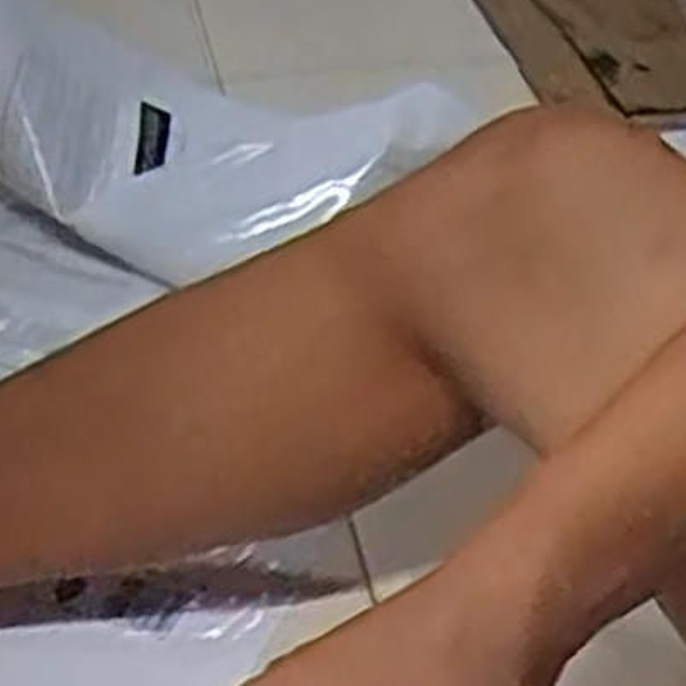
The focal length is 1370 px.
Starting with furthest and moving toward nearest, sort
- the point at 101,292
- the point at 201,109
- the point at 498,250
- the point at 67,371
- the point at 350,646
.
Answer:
the point at 201,109, the point at 101,292, the point at 67,371, the point at 498,250, the point at 350,646

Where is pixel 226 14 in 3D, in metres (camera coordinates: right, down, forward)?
(-0.108, -0.307, 1.289)

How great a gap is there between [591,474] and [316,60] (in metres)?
1.068

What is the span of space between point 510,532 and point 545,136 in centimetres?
19.0

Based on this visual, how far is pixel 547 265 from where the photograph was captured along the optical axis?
1.536 ft

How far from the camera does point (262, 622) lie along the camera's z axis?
1.900 ft

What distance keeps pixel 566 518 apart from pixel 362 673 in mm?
68

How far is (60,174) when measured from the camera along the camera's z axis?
2.568 ft

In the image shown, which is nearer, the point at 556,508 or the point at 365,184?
the point at 556,508

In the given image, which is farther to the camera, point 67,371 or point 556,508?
point 67,371

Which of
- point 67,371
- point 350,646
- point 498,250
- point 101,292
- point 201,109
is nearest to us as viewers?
point 350,646

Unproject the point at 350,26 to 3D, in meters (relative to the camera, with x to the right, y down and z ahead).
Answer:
(0.008, -0.325, 1.407)

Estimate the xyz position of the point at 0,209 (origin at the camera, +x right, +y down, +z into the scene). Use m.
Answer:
(-0.200, -0.078, 0.818)

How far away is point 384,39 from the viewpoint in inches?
56.45

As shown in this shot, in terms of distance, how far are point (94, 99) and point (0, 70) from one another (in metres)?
0.461

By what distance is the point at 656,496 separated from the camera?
1.207 ft

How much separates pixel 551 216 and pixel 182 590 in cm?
23.2

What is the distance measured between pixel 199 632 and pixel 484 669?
0.810ft

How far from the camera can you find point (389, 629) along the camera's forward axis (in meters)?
0.367

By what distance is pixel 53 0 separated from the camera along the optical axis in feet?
4.172

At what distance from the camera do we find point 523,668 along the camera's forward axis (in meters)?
0.352

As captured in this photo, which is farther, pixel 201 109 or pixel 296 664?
pixel 201 109

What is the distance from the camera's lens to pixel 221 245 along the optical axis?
0.768m
